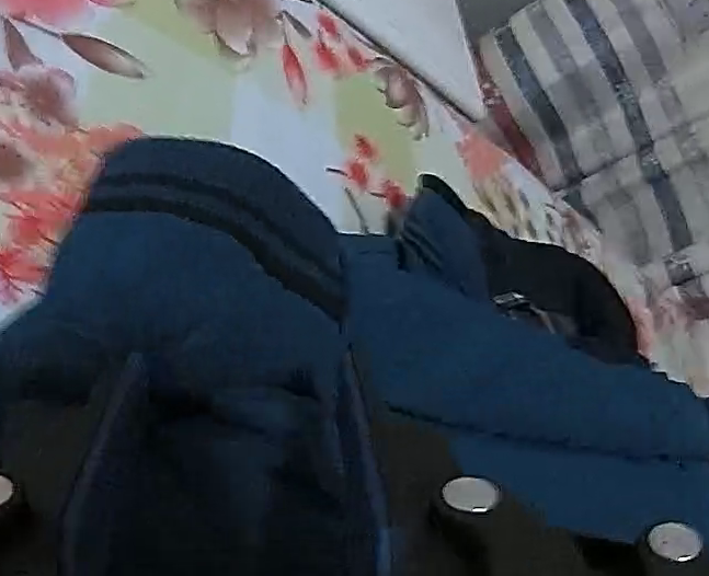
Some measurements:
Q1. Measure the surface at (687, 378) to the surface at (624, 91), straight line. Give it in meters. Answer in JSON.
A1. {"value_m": 0.463}

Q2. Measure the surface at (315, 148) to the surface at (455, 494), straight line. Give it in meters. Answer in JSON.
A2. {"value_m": 0.213}

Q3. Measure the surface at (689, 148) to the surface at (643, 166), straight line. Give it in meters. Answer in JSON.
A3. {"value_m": 0.071}

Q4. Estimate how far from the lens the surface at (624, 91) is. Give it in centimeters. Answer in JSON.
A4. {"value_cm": 91.6}

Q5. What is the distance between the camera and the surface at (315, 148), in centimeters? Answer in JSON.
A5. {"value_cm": 27.7}

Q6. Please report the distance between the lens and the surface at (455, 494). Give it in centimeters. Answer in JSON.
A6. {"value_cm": 8.4}

